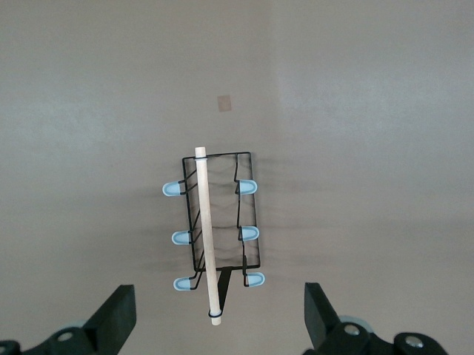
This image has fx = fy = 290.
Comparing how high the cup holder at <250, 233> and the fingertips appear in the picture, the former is higher.
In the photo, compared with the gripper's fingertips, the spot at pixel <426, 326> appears lower.
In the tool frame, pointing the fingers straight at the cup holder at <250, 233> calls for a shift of 2.6 centimetres right and 3.6 centimetres down.
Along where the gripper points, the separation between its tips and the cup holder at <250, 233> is 24.8 centimetres.
